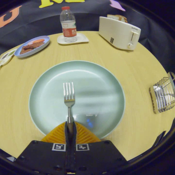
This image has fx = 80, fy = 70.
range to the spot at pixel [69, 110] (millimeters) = 149
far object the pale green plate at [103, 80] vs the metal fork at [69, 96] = pale green plate
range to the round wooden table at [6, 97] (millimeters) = 147
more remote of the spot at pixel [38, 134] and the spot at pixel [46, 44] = spot at pixel [46, 44]
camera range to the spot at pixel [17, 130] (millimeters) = 109
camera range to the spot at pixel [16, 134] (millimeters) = 101
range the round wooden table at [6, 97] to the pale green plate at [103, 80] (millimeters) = 307
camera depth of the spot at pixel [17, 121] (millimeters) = 122
